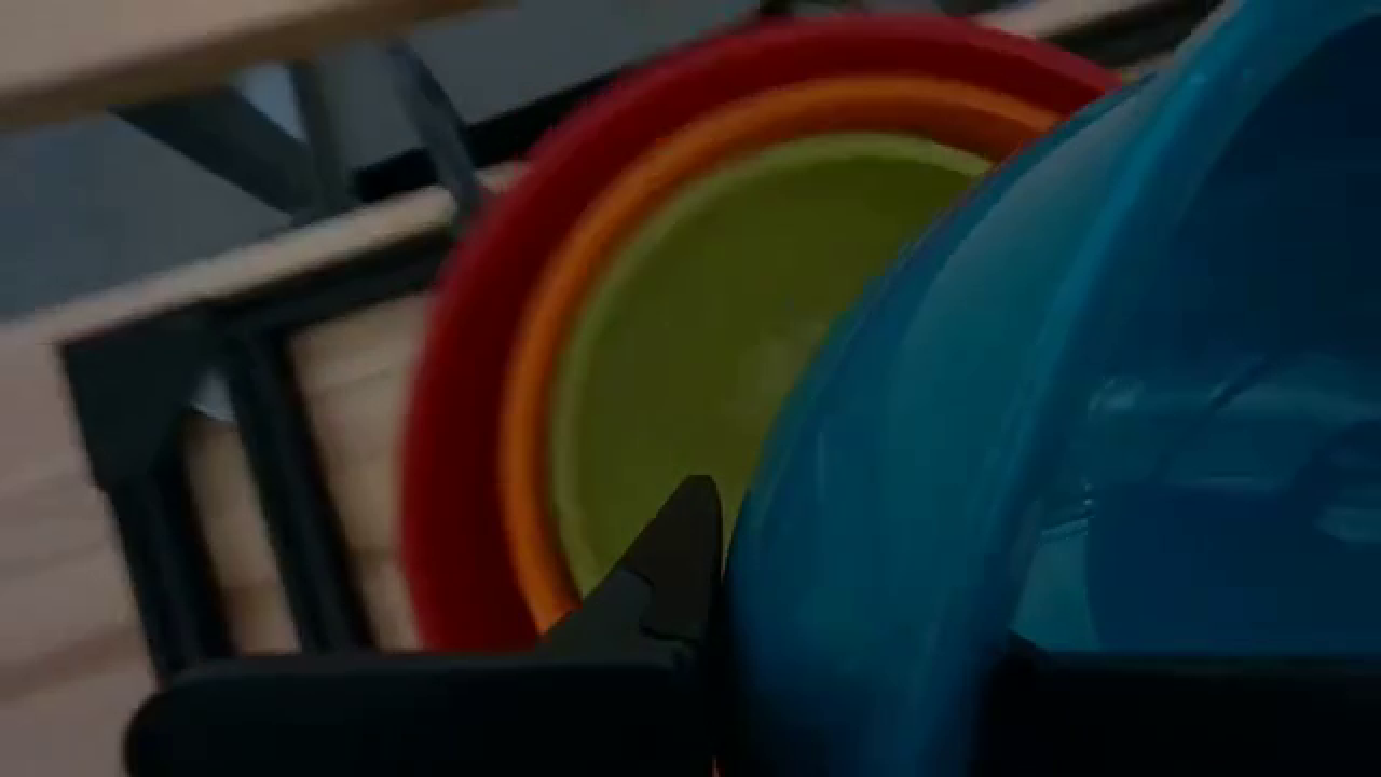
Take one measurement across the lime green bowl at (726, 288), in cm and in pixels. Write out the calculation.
True span: about 15.2 cm
Edge pixels: (562, 539), (857, 134)
Span in the image = sqrt((857 - 562)^2 + (539 - 134)^2) = 501 px
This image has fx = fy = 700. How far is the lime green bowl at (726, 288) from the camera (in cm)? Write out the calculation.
Depth = focal length * true span / span in the image = 700 * 15.2 / 501 = 21.2 cm
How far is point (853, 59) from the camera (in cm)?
20.6
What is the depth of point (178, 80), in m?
0.279
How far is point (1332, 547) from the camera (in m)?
0.127
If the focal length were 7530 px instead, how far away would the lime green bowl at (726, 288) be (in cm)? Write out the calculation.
Depth = focal length * true span / span in the image = 7530 * 15.2 / 501 = 228.5 cm
